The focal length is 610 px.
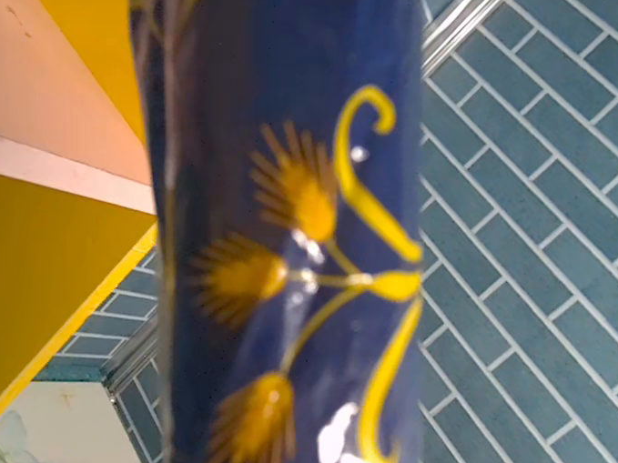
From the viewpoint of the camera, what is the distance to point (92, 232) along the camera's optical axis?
0.910 feet

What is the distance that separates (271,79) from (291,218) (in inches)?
0.48

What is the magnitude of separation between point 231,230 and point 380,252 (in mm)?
15

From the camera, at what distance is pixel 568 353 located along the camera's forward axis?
0.663 m

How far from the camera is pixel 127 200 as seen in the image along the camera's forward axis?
24.1 cm

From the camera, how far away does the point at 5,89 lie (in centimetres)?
19.9

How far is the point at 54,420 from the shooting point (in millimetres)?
708

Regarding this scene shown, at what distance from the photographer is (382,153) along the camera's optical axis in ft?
0.198

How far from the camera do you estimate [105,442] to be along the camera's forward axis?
749mm

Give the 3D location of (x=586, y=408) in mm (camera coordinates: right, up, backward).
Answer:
(287, -177, -645)

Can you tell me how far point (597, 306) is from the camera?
66.0 centimetres

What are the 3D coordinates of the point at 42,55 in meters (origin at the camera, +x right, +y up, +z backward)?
(-0.111, 0.066, -0.250)

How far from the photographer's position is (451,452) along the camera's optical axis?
691 millimetres

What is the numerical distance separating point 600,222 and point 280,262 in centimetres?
69.4

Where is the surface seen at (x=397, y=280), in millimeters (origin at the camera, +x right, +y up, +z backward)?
(8, -5, -60)

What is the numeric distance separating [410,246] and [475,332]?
26.73 inches
